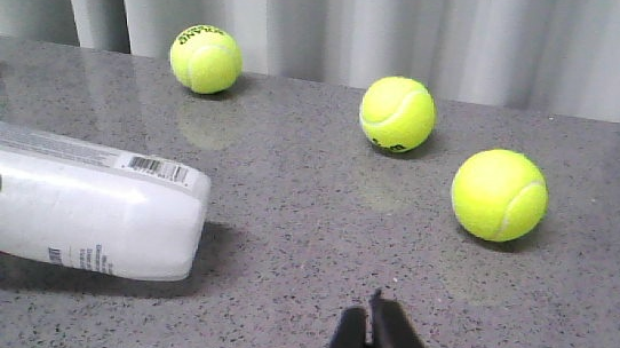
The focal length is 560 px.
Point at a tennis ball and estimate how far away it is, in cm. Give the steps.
Location: (499, 188)
Edges: (452, 195), (547, 195)
Span in the image = 547 - 452 = 95 px
Actual span ≈ 6.5 cm
Distance from the camera = focal length * actual span / span in the image = 560 * 6.5 / 95 = 38.3 cm
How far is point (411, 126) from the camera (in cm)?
48.3
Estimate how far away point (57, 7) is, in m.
0.662
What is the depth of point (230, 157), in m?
0.482
